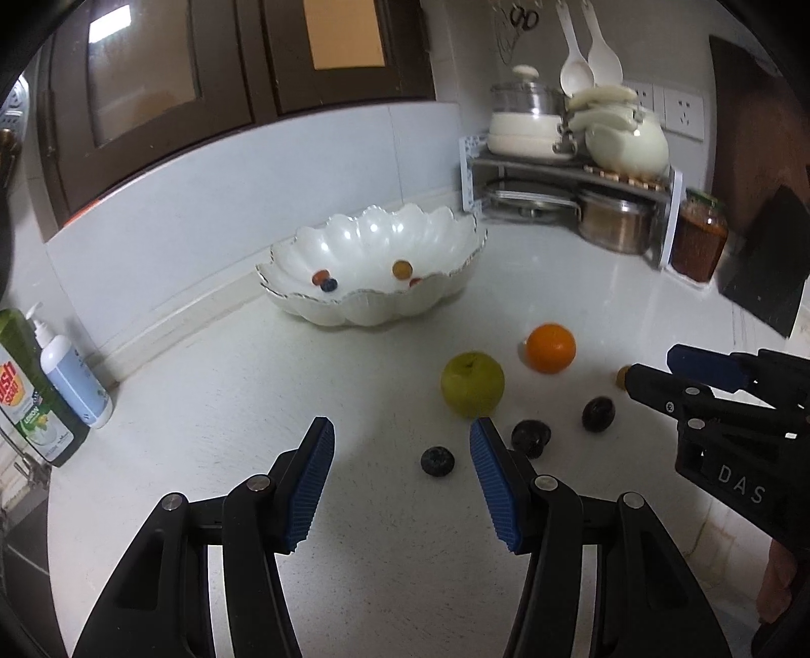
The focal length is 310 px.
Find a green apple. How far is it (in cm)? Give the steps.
Pixel: (474, 382)
Endpoints: (445, 366), (499, 401)
Apparent size = sqrt((499 - 445)**2 + (401 - 366)**2) = 64 px
Physical size ~ 4.7 cm
Distance = focal length * physical size / apparent size = 310 * 4.7 / 64 = 22.8 cm
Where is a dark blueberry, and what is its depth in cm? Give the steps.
Pixel: (437, 460)
Endpoints: (420, 461), (454, 461)
Apparent size = 454 - 420 = 34 px
Physical size ~ 2.3 cm
Distance = focal length * physical size / apparent size = 310 * 2.3 / 34 = 21.0 cm
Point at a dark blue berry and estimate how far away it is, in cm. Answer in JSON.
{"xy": [600, 412], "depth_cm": 19.0}
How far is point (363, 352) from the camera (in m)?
0.310
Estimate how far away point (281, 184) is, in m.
0.396
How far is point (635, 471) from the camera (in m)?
0.166
